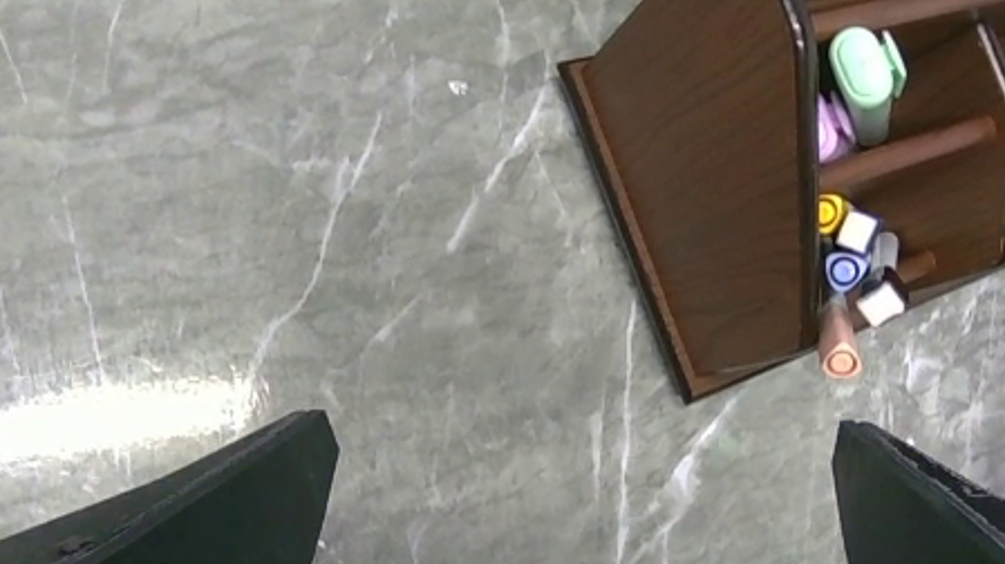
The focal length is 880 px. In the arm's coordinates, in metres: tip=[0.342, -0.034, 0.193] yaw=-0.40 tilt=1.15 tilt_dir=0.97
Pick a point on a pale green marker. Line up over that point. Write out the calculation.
Pale green marker: at (871, 74)
Where the gripper would land: (395, 485)
Error right in the image: about 0.099 m
Error up in the image: about 0.112 m
Image right, in the arm's axes = (cos(yaw), sin(yaw)) = (cos(-0.40), sin(-0.40)) = (0.921, -0.389)
Image up, in the arm's axes = (-sin(yaw), cos(yaw)) = (0.389, 0.921)
Move = error right * image right + error up * image up = 0.099 * (0.921, -0.389) + 0.112 * (0.389, 0.921) = (0.135, 0.065) m
Target = tip + move = (0.342, -0.034) + (0.135, 0.065) = (0.477, 0.031) m
Length of the move = sqrt(0.135^2 + 0.065^2) = 0.150 m
Lined up to begin with (within 0.02 m)? 0.150 >= 0.02, so no
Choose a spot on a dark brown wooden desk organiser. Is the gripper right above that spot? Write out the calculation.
Dark brown wooden desk organiser: at (692, 104)
Where the gripper would land: (395, 485)
Error right in the image: about 0.074 m
Error up in the image: about 0.125 m
Image right, in the arm's axes = (cos(yaw), sin(yaw)) = (cos(-0.40), sin(-0.40)) = (0.921, -0.389)
Image up, in the arm's axes = (-sin(yaw), cos(yaw)) = (0.389, 0.921)
Move = error right * image right + error up * image up = 0.074 * (0.921, -0.389) + 0.125 * (0.389, 0.921) = (0.117, 0.086) m
Target = tip + move = (0.342, -0.034) + (0.117, 0.086) = (0.459, 0.052) m
Length of the move = sqrt(0.117^2 + 0.086^2) = 0.145 m
Lined up (within 0.02 m)? 0.145 >= 0.02, so no
